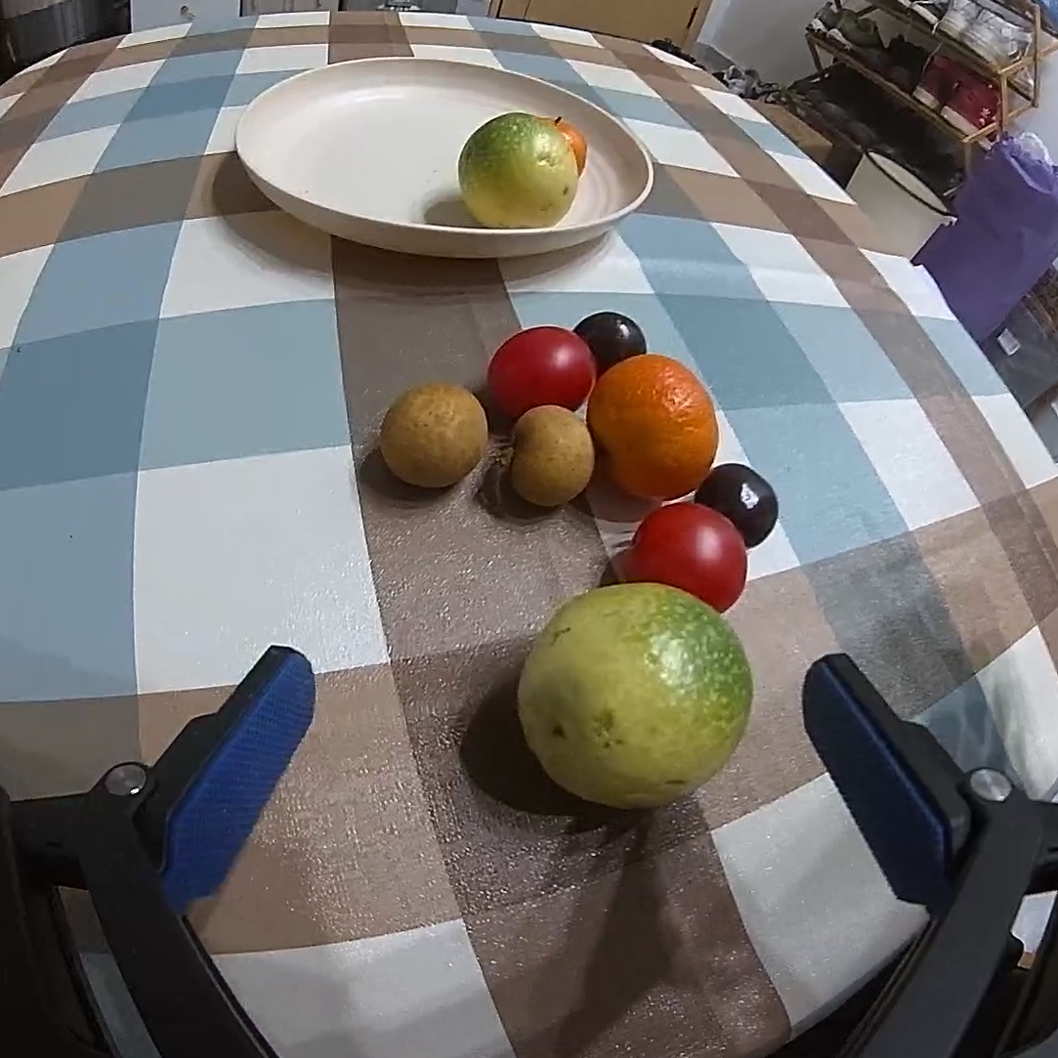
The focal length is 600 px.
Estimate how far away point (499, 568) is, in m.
0.159
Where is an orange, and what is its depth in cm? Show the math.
Location: (651, 413)
Endpoints: (602, 451), (711, 401)
Span in pixels = √((711 − 602)² + (451 − 401)²) = 120 px
Real span ≈ 3.3 cm
Distance from the camera = focal length × real span ÷ span in pixels = 600 × 3.3 ÷ 120 = 16.5 cm
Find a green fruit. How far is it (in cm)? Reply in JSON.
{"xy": [634, 687], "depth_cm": 10.1}
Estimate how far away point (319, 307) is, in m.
0.194
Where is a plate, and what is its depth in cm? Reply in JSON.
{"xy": [358, 145], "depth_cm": 25.2}
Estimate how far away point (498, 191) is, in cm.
20.6
